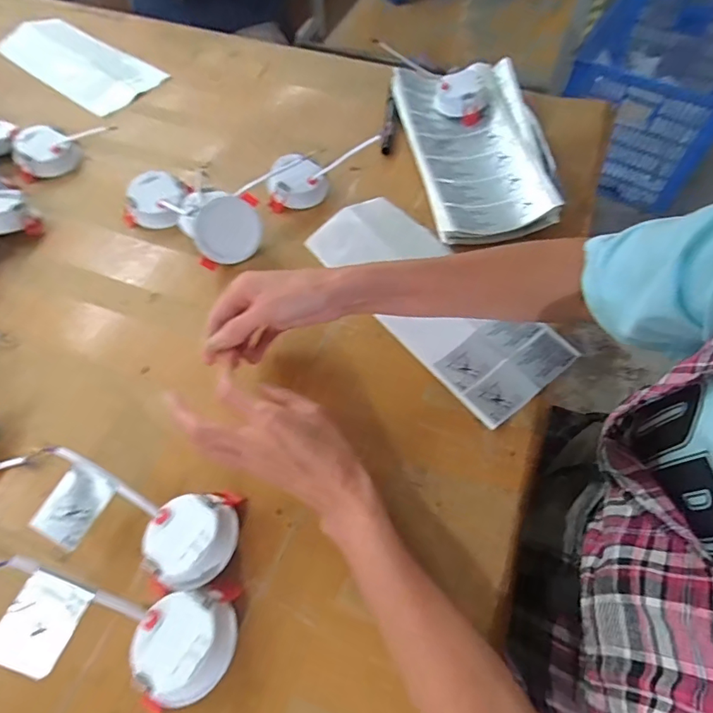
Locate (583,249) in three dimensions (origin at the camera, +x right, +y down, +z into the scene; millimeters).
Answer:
(190, -89, 393)

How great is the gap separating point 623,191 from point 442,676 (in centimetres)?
176.9

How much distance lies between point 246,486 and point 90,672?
164 mm

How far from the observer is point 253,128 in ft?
2.251

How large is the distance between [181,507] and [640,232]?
410mm

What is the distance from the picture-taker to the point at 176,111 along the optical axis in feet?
2.316

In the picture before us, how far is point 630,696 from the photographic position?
8.95 inches

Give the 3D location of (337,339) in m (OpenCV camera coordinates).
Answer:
(-0.019, -0.018, 0.495)

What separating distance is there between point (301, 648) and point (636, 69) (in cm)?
218.0

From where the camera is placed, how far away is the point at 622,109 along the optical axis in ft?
4.579

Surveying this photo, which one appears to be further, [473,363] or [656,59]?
[656,59]

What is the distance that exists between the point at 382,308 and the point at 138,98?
56.9 cm

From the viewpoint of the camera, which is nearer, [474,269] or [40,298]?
[474,269]

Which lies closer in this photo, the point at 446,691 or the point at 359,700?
the point at 446,691

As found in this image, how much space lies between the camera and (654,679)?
219mm

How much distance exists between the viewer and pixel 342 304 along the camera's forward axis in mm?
405

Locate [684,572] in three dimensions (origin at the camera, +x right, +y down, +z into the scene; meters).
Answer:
(0.160, 0.105, 0.233)

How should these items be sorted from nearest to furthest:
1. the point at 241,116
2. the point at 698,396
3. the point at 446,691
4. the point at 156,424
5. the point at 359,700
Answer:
the point at 698,396 → the point at 446,691 → the point at 359,700 → the point at 156,424 → the point at 241,116

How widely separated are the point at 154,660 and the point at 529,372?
378 mm

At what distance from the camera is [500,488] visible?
408 mm

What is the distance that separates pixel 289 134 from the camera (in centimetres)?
67.8

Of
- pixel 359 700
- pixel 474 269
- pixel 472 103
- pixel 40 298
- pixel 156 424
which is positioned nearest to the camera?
pixel 359 700

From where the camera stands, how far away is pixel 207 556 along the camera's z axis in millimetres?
363
